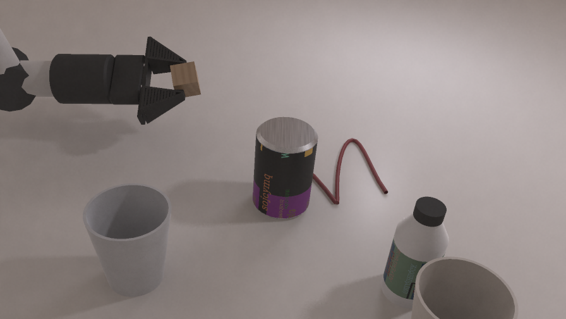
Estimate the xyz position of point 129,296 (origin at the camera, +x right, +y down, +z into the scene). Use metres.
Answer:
(-0.161, 0.143, 0.561)

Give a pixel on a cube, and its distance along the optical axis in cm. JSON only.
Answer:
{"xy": [186, 78], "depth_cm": 72.2}

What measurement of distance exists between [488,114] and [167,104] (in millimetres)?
551

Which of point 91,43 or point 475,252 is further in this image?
point 91,43

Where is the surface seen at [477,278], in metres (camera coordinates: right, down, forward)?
(0.184, 0.113, 0.506)

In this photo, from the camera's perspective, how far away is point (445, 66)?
3.500 feet

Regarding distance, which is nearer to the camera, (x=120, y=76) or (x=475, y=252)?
(x=475, y=252)

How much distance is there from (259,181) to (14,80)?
14.04 inches

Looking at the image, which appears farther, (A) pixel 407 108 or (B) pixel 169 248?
(A) pixel 407 108

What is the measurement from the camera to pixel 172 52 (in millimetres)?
743

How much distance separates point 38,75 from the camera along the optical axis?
2.345 feet

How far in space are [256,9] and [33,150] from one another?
659mm

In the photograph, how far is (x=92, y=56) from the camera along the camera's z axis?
2.360ft

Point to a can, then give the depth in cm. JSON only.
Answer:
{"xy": [283, 167], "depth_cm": 62.1}

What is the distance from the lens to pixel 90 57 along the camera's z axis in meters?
0.717

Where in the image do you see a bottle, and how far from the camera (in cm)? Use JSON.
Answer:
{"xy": [414, 249], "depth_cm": 52.8}

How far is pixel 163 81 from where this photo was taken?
934mm

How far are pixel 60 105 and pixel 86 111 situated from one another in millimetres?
46

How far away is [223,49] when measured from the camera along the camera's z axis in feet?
3.463

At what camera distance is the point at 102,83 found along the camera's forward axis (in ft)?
2.321
